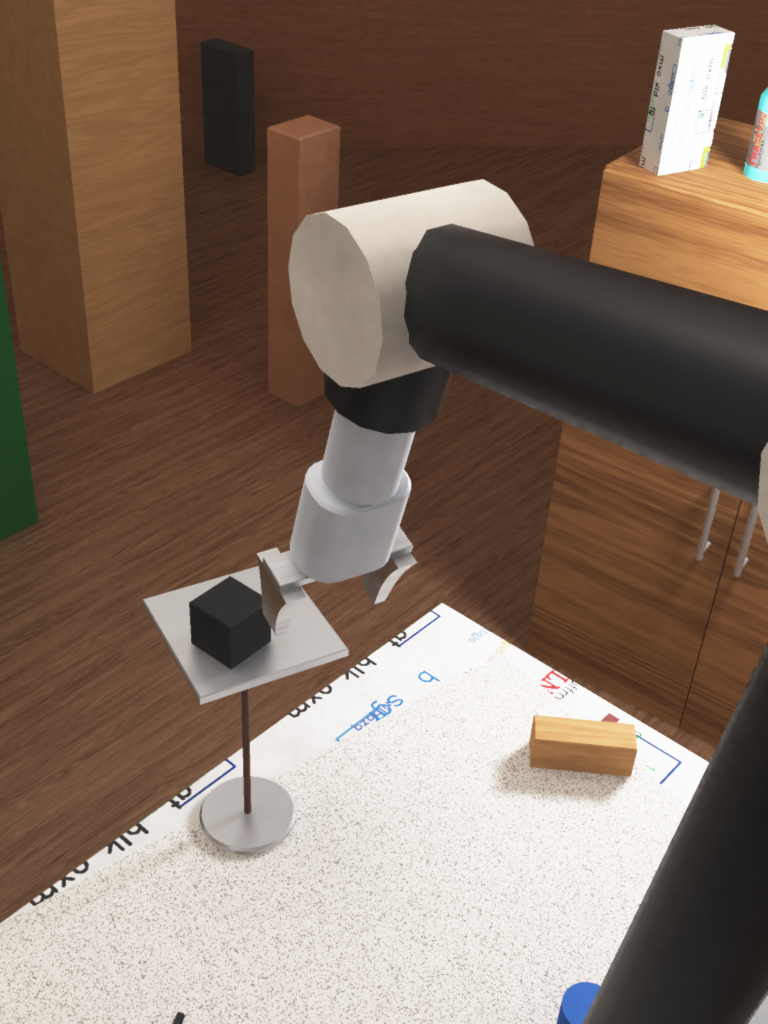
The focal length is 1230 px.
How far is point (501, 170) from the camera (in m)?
4.070
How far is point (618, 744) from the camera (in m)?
1.125
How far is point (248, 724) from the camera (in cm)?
101.3
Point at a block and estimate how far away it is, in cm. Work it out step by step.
Location: (582, 745)
Edges: (529, 740), (637, 750)
Apparent span = sqrt((637 - 529)^2 + (750 - 740)^2) = 108 px
Real span ≈ 9.9 cm
Distance = focal length * real span / apparent span = 1230 * 9.9 / 108 = 112.8 cm
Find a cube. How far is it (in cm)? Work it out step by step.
Location: (229, 622)
Edges: (208, 591), (250, 655)
Apparent span = sqrt((250 - 208)^2 + (655 - 591)^2) = 77 px
Real span ≈ 5.8 cm
Distance = focal length * real span / apparent span = 1230 * 5.8 / 77 = 92.6 cm
